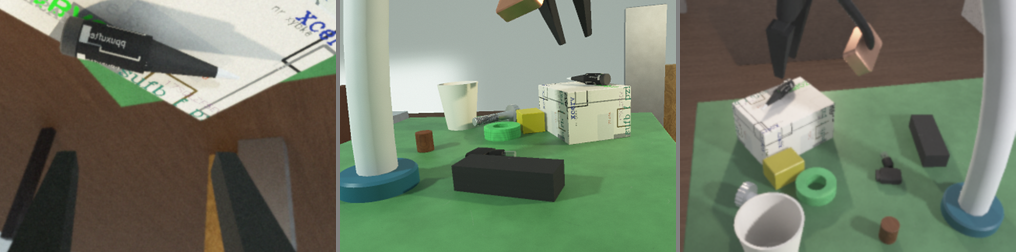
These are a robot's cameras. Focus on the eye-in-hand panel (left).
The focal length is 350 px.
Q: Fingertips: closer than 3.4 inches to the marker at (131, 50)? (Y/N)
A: Y
